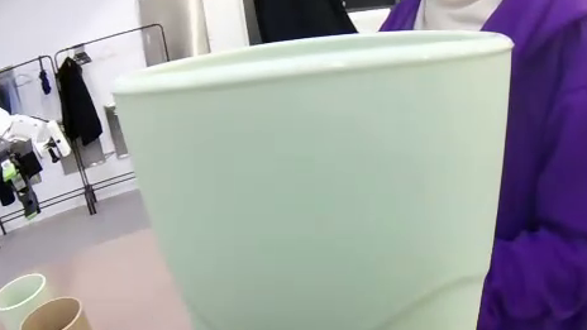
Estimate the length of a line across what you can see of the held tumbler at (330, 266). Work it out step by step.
True span: about 6.2 cm
Edges: (167, 264), (487, 268)
Apparent span = sqrt((487 - 167)^2 + (268 - 264)^2) = 320 px
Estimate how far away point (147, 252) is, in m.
0.92
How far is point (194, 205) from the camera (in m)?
0.07
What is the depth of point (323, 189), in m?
0.06
